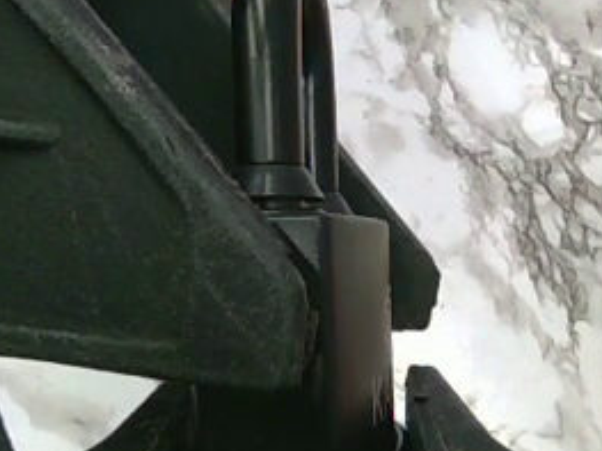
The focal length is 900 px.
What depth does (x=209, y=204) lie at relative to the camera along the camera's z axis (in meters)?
0.092

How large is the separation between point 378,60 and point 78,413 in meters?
0.278

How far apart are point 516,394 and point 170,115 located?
0.378 metres

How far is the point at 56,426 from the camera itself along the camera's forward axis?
501mm

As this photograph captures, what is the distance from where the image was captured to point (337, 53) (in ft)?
1.902

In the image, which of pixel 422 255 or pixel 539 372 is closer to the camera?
pixel 422 255

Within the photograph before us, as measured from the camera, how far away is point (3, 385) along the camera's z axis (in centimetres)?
52.3

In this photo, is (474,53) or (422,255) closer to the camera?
(422,255)

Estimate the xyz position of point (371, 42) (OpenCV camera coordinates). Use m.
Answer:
(0.046, -0.116, 0.577)

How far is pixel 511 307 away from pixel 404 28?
0.206m

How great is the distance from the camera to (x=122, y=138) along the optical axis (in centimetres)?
9.5

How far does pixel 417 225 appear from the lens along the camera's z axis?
50.3cm

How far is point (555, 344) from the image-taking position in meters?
0.449

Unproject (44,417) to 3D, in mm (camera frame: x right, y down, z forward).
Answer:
(-143, 108, 505)

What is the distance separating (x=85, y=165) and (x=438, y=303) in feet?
1.299

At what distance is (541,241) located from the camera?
1.571 feet

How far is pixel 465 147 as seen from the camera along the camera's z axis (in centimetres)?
52.0

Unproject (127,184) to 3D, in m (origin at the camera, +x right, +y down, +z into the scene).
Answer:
(-0.018, -0.004, 0.095)

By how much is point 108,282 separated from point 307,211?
0.077 feet

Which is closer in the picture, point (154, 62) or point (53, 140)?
point (53, 140)

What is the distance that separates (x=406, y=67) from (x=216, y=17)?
409 mm

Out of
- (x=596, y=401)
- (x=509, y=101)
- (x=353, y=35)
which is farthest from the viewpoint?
(x=353, y=35)

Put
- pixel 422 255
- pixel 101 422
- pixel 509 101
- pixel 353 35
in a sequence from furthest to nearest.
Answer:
pixel 353 35, pixel 509 101, pixel 101 422, pixel 422 255
